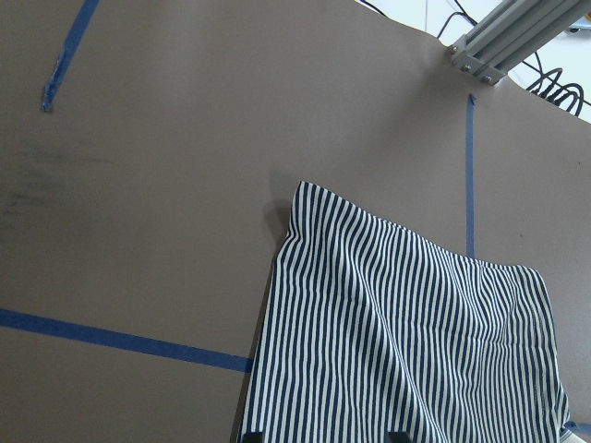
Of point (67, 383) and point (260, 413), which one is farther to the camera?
point (260, 413)

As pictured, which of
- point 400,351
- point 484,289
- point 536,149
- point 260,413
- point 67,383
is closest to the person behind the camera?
point 67,383

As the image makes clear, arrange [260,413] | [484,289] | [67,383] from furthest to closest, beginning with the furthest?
[484,289], [260,413], [67,383]

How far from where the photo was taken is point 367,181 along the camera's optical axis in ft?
1.347

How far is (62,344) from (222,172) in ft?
0.553

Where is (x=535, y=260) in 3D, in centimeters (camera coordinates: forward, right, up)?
(46.6, 25.9, -4.0)

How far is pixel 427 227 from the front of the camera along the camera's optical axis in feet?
1.378

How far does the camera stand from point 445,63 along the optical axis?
0.509m

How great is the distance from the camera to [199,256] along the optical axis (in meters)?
0.324

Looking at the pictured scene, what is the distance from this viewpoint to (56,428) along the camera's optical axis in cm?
25.7

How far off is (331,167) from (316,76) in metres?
0.098

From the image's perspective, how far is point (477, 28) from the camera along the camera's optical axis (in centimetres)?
47.8

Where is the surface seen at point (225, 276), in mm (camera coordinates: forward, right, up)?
(327, -53, -40)

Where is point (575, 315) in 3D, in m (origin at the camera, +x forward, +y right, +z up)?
(0.464, 0.303, -0.099)

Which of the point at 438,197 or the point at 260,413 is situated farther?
the point at 438,197

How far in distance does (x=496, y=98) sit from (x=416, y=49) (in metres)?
0.121

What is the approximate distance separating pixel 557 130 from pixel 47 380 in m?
0.615

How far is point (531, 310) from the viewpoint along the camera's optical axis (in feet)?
1.426

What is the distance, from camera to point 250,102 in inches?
15.15

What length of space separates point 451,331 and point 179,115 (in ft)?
0.993

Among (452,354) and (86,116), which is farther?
(452,354)

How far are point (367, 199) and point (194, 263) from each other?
173 millimetres

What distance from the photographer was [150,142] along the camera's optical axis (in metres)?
0.336
